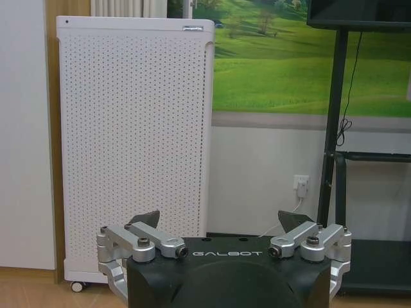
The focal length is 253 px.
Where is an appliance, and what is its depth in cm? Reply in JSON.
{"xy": [135, 141], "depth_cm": 91.6}
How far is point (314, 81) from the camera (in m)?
1.346
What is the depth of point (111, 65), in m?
0.880
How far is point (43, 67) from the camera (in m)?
0.919
